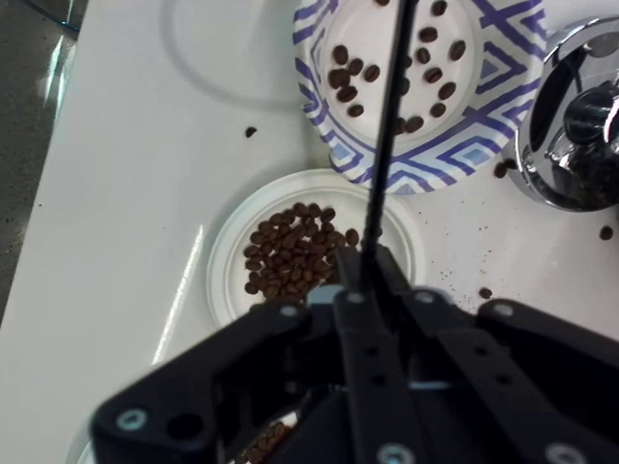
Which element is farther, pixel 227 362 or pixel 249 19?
pixel 249 19

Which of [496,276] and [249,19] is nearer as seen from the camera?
[249,19]

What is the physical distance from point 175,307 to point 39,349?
95mm

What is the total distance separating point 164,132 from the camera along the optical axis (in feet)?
0.915

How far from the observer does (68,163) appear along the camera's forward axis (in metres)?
0.273

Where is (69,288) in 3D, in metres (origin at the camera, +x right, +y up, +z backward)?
(-0.155, -0.037, -0.296)

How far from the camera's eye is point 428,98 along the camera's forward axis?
0.309m

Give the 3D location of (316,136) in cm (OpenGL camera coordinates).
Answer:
(0.4, 6.0, -30.1)

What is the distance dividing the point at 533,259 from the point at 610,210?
66 mm

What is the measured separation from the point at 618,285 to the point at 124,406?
415mm

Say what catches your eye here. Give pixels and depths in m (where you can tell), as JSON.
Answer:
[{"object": "black spoon", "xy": [391, 116]}, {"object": "small white plate", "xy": [221, 274], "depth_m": 0.304}, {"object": "chrome lid", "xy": [600, 122], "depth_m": 0.325}]

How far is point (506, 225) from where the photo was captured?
0.353m

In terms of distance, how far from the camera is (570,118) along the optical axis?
0.320 m

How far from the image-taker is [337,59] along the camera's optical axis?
11.26 inches

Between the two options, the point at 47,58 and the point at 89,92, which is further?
the point at 47,58

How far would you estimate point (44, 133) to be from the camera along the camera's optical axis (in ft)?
3.385

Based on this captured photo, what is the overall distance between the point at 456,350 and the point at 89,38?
0.254 meters

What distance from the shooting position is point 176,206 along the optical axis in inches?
11.60
